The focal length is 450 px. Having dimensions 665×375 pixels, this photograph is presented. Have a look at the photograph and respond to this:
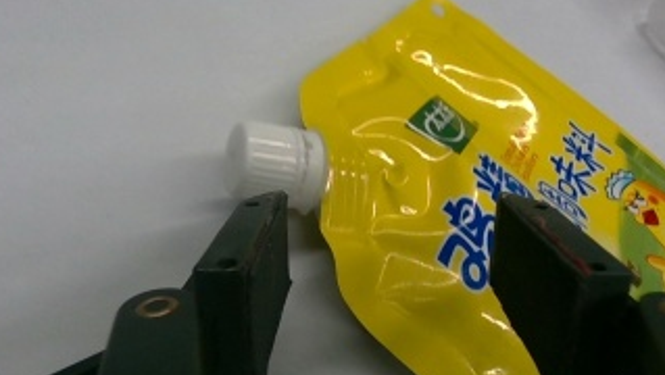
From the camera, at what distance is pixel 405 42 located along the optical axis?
173mm

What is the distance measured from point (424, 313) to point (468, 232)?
0.085 ft

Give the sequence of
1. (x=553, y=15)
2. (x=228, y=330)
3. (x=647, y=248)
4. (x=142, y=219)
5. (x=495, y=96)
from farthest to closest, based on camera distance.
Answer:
(x=553, y=15) > (x=495, y=96) > (x=647, y=248) > (x=142, y=219) > (x=228, y=330)

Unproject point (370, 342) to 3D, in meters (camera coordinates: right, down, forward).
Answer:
(0.010, 0.042, 0.121)

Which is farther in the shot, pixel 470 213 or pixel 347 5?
pixel 347 5

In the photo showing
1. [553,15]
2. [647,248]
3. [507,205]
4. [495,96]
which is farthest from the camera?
[553,15]

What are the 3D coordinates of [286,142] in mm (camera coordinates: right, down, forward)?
(-11, -11, 113)

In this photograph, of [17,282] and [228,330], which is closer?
[228,330]

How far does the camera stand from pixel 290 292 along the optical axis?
122 mm

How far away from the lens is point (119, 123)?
0.134 meters

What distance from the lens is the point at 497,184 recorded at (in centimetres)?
13.6

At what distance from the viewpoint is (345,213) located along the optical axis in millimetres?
119

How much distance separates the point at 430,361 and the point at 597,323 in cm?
5.1

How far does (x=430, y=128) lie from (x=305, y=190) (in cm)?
5.0

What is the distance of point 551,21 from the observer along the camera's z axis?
0.790ft

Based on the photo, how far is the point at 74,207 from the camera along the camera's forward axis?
0.117 meters

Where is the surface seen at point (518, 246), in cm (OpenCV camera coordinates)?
(3.6, 1.1, 8.5)

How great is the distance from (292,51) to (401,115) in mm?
54

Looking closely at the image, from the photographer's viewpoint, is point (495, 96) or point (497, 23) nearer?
point (495, 96)

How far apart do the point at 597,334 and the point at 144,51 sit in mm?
147

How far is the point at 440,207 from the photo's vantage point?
0.125 metres

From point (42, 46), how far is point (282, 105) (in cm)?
7.3

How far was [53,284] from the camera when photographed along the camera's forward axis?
0.107 metres
